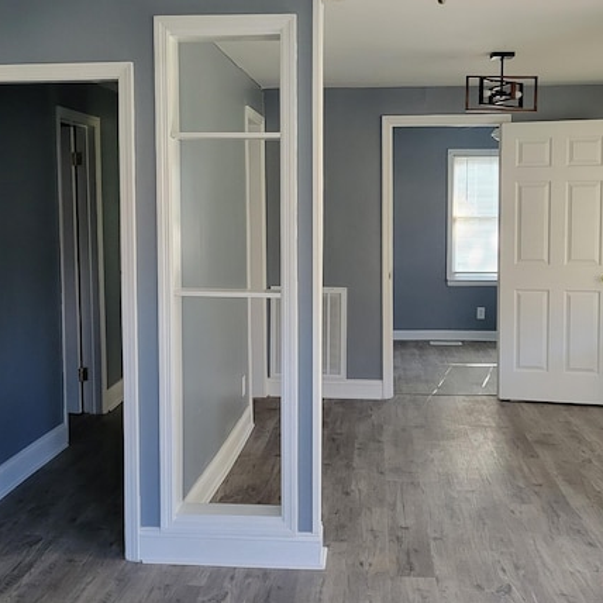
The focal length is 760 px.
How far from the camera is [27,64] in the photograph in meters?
2.90

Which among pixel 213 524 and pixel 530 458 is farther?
pixel 530 458

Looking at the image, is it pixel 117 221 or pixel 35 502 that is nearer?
pixel 35 502

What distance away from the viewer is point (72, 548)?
326 centimetres

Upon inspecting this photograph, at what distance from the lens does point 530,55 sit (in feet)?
13.9

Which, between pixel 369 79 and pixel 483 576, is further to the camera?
pixel 369 79

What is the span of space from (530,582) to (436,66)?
9.88 ft

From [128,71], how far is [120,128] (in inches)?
8.7

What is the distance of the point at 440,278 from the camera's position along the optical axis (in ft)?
26.4

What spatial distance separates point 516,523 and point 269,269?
9.69ft

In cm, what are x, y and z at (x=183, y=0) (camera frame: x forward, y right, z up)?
(285, -45, 115)

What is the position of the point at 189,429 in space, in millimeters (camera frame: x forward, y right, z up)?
(3556, -519, -590)

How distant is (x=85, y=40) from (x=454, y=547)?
254 centimetres

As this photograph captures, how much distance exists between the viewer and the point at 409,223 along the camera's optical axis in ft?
26.2

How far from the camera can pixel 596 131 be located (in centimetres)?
513

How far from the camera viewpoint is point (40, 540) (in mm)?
3340

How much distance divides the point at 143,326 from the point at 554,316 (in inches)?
133

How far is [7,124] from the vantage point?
3.78 metres

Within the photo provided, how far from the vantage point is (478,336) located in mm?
8076

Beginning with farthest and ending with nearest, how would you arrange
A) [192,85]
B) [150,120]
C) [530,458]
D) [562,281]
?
[562,281] → [530,458] → [192,85] → [150,120]

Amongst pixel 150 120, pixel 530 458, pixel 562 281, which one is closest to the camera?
pixel 150 120

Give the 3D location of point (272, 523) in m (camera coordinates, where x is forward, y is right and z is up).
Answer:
(3.05, -0.11, -0.88)

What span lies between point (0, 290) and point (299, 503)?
189cm
